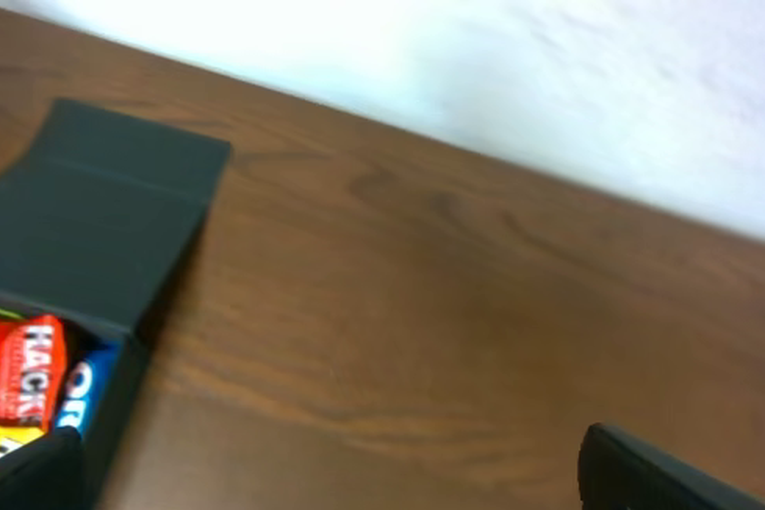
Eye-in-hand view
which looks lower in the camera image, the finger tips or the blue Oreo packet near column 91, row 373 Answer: The finger tips are lower in the camera image.
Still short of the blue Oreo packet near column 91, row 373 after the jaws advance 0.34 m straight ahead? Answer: no
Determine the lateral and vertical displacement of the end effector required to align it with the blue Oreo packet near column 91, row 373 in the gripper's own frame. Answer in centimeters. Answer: You'd move 19 cm to the left and 17 cm down.
